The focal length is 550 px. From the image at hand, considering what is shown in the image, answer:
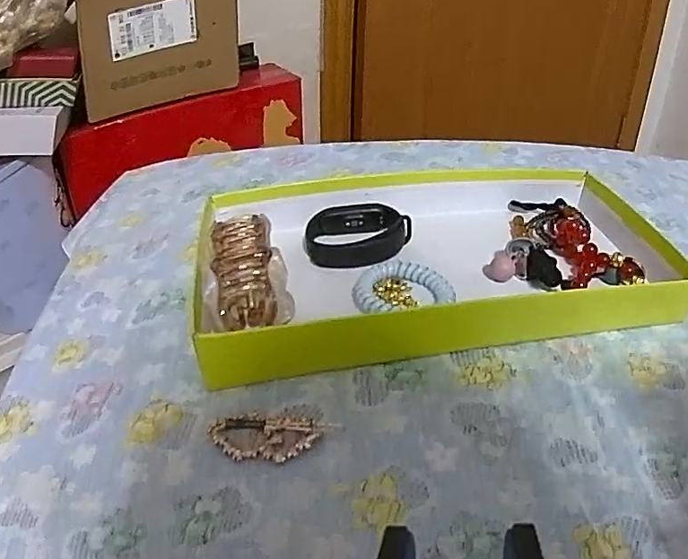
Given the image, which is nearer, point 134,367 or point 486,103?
point 134,367

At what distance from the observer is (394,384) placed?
25.4 centimetres

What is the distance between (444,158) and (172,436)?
352 millimetres

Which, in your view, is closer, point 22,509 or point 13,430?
point 22,509

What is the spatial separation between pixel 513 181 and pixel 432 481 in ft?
0.833

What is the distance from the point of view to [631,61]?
1.247 meters

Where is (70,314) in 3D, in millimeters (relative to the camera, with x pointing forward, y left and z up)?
(319, 174, -13)

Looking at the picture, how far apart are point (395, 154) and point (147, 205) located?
0.719 feet

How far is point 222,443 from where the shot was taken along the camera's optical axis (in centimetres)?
22.7

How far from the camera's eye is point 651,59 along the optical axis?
1.253m

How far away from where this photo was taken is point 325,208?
0.364m

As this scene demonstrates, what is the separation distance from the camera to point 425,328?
10.12 inches

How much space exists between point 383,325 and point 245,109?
0.698 metres

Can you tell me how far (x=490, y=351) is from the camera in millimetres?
273

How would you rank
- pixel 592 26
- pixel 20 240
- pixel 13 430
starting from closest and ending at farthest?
pixel 13 430 → pixel 20 240 → pixel 592 26

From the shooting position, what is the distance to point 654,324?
284 mm

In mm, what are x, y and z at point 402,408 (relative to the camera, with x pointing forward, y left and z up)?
(240, -26, -57)
